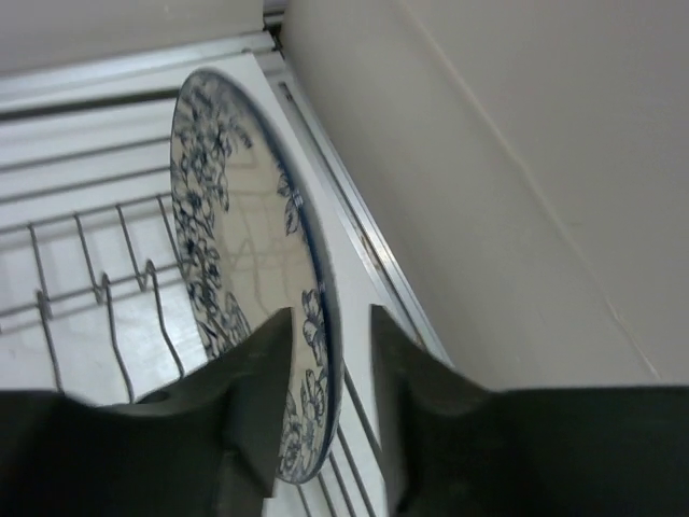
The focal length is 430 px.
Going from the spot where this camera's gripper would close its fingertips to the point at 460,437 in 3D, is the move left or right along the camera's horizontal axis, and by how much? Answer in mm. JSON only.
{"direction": "right", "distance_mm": 17}

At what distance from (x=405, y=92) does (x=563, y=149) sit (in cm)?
14.8

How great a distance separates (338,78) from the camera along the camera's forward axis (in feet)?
1.40

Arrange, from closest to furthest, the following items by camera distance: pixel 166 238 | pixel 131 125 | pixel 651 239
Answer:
1. pixel 651 239
2. pixel 166 238
3. pixel 131 125

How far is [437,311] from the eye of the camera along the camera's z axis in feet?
1.32

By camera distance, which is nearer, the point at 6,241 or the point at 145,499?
the point at 145,499

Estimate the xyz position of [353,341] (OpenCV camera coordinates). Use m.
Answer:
(0.006, 0.069, 0.365)

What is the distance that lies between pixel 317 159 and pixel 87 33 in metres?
0.24

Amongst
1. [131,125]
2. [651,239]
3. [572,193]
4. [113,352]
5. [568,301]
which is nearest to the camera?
[651,239]

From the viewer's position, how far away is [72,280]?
1.056ft

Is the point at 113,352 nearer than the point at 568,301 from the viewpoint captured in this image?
No

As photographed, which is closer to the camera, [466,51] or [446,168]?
[466,51]

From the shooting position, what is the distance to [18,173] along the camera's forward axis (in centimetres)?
34.1

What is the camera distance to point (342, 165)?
1.445 ft

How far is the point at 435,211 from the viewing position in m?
0.37

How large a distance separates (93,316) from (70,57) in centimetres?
25.7

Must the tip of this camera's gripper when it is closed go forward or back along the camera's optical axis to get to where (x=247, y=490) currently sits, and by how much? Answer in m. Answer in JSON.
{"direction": "back", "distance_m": 0.060}

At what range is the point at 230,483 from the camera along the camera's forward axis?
0.254 ft

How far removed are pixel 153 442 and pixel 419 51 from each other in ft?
1.10

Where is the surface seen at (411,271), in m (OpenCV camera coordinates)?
(0.063, 0.010, 0.415)

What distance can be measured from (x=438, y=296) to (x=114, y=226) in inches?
11.31

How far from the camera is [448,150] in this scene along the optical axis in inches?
13.05

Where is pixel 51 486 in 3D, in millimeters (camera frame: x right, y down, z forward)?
(-26, 20, 37)

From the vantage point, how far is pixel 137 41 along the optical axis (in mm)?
414

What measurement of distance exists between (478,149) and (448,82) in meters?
0.05

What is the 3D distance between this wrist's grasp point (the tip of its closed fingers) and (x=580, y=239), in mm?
190

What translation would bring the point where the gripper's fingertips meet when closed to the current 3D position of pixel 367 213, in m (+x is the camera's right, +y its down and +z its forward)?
(0.027, -0.068, 0.285)
